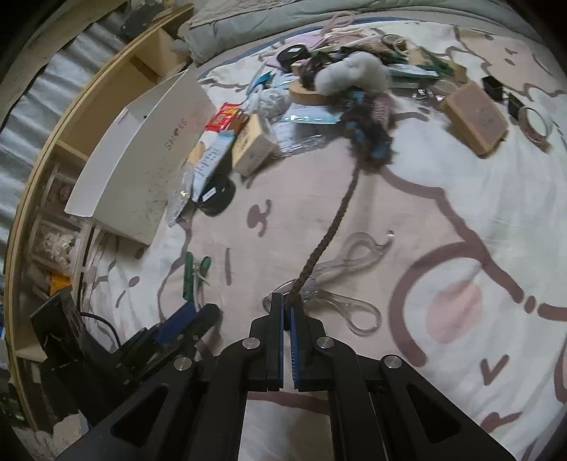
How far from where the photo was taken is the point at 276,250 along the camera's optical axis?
0.19 m

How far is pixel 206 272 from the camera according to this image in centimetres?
22.7

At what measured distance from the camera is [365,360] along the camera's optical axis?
7.1 centimetres

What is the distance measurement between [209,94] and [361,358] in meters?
0.55

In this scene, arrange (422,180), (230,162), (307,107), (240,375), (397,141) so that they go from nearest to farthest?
(240,375) → (422,180) → (397,141) → (307,107) → (230,162)

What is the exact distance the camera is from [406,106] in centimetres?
18.0

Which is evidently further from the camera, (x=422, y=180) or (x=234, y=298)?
(x=234, y=298)

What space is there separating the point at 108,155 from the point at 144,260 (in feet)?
1.06

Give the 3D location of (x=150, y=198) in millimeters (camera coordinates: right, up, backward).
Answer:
(-216, 73, -296)

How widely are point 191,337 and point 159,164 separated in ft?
0.93

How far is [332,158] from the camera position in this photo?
0.20 m

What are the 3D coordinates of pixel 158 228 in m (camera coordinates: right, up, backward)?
(-0.210, 0.026, -0.319)

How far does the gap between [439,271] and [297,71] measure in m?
0.28

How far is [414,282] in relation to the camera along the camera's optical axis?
0.13 meters

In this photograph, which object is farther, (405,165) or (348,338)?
(405,165)

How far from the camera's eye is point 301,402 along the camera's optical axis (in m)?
0.13

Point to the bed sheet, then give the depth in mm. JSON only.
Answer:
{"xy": [461, 220], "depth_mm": 128}

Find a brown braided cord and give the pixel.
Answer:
[340,213]

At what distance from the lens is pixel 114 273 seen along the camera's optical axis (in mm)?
312
